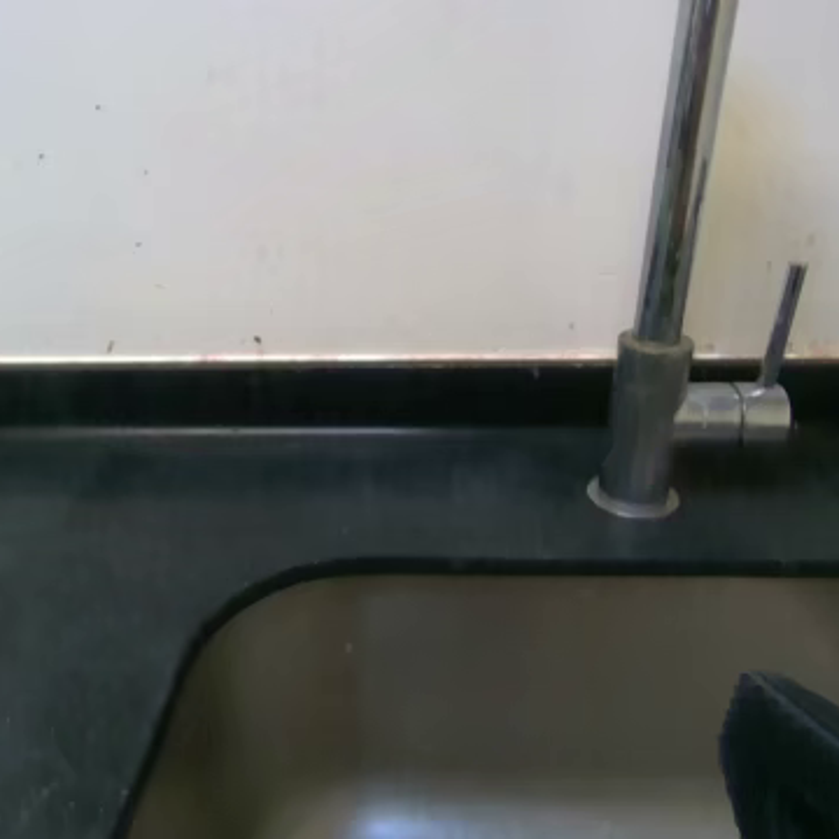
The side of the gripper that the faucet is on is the right.
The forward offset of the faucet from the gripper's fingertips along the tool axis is 29.1 centimetres.
